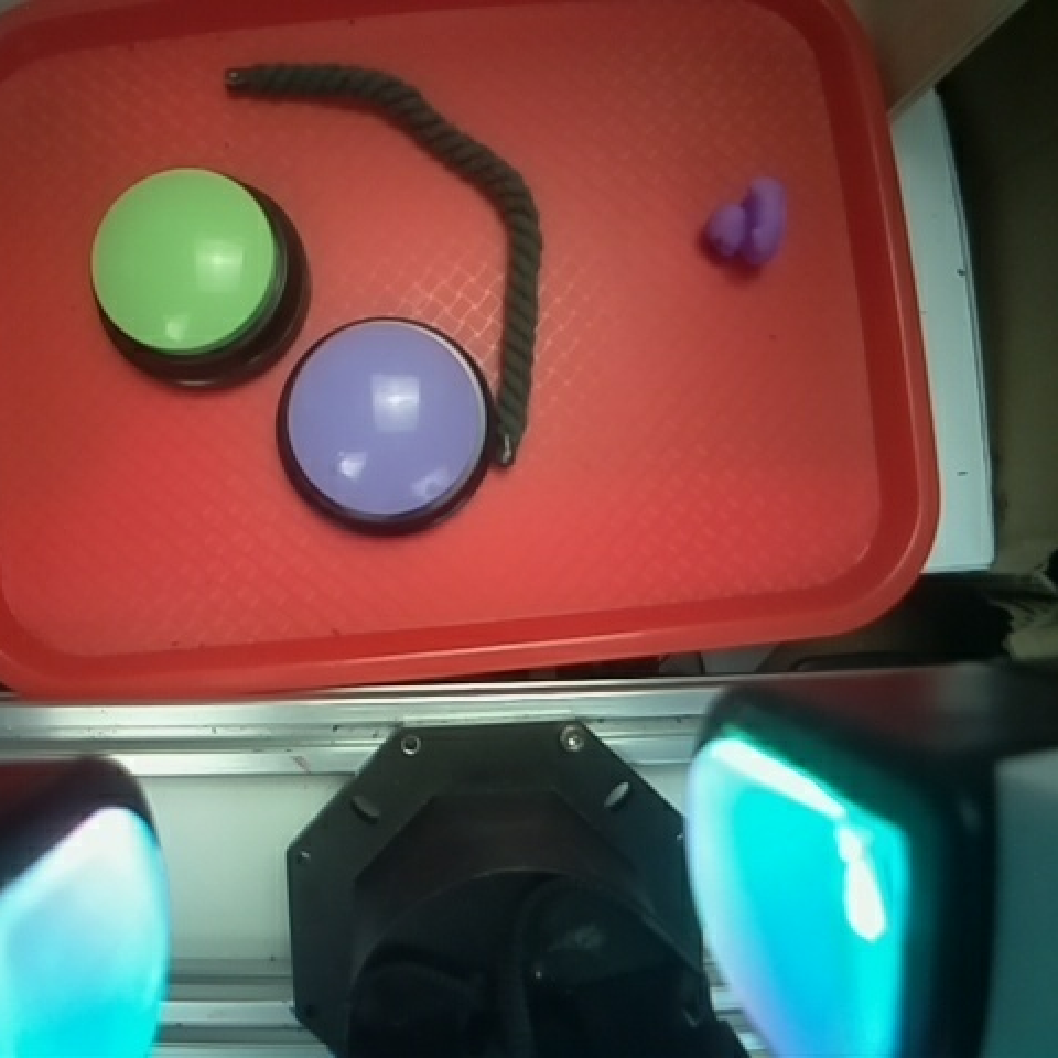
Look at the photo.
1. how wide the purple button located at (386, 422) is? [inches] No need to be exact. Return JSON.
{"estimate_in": 3}
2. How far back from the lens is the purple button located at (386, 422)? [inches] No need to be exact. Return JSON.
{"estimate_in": 11}
